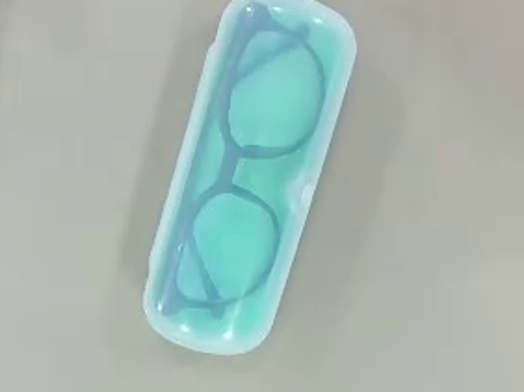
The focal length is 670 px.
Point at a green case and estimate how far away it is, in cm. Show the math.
Position in the image: (248, 171)
Opposite edges: (179, 153), (314, 193)
Apparent size = sqrt((314 - 179)^2 + (193 - 153)^2) = 141 px
Physical size: about 6.3 cm
Depth = focal length * physical size / apparent size = 670 * 6.3 / 141 = 29.9 cm
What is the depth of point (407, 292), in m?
0.323
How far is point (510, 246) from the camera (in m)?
0.316
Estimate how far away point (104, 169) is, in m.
0.306
